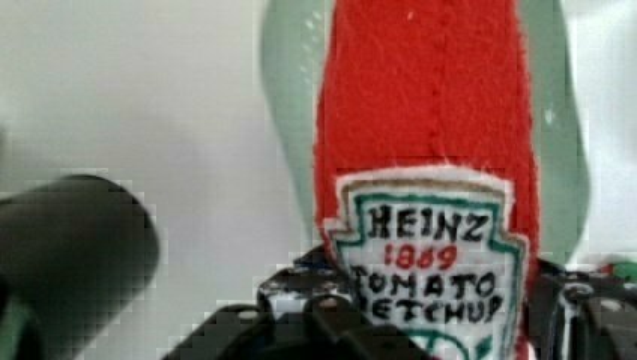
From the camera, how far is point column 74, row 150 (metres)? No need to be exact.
Point column 74, row 150 sits about 0.32 m away.
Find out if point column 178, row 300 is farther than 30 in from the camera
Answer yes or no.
no
